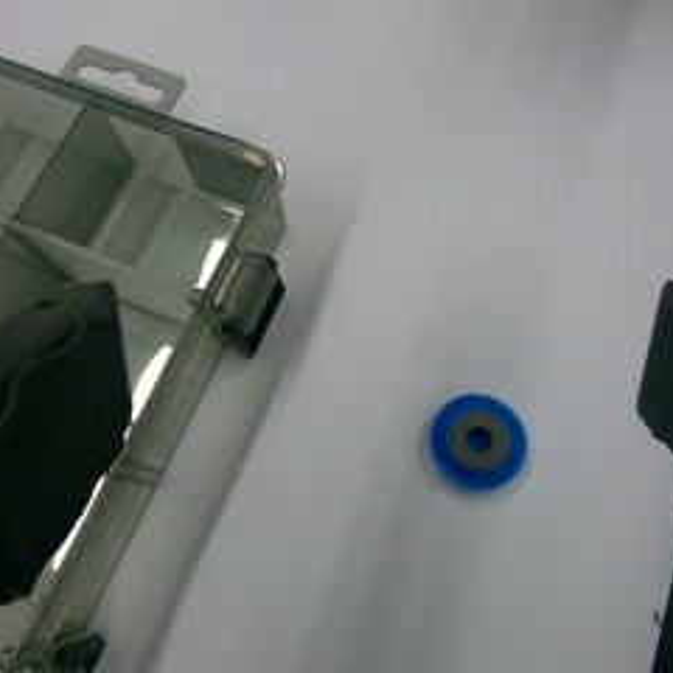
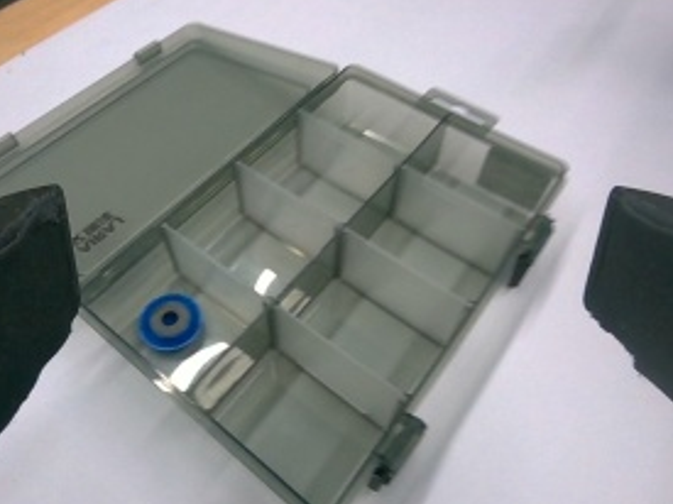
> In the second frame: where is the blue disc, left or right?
Left
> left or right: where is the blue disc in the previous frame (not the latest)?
Right
